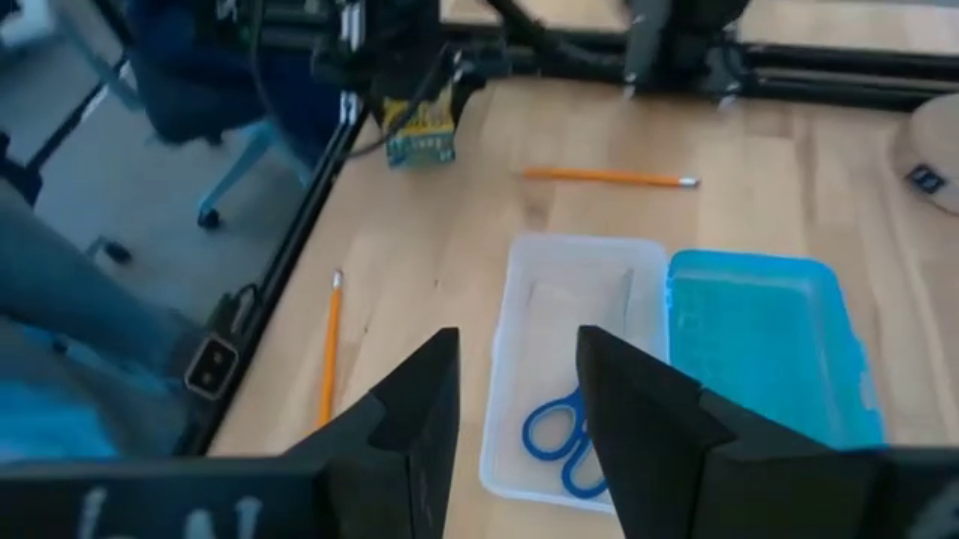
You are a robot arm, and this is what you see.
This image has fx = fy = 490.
Along where the gripper points, the separation between its tips and the blue-handled scissors is 22.8 centimetres.
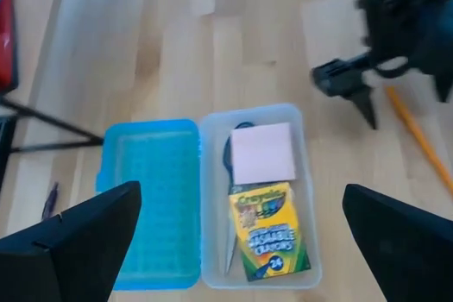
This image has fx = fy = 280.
Along where the gripper points, the separation between its tips and the blue lid located at (150, 152) is 28.8 centimetres.
